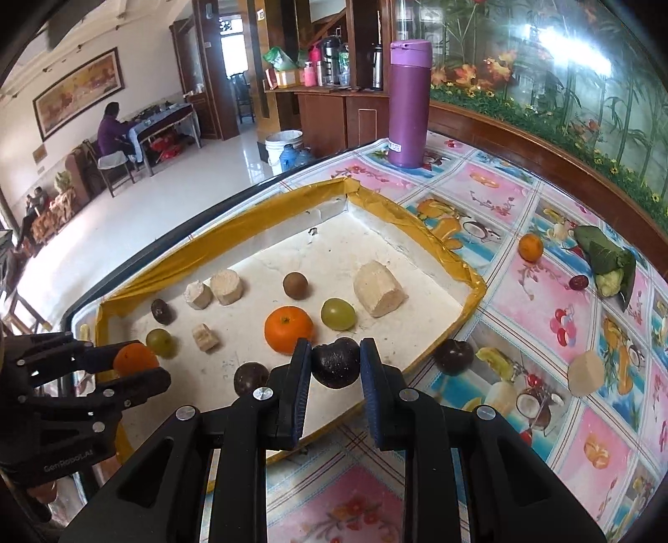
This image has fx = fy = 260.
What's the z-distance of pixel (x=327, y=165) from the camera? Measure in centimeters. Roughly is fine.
I'd estimate 37 centimeters.

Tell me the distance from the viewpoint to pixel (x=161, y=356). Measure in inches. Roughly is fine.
Approximately 7 inches.

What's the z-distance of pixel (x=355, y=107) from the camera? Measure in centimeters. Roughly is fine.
Somewhere near 116 centimeters.

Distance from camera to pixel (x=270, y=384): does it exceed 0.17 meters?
no

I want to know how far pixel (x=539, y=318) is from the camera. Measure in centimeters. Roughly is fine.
Estimated at 18 centimeters.

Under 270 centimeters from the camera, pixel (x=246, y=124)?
no

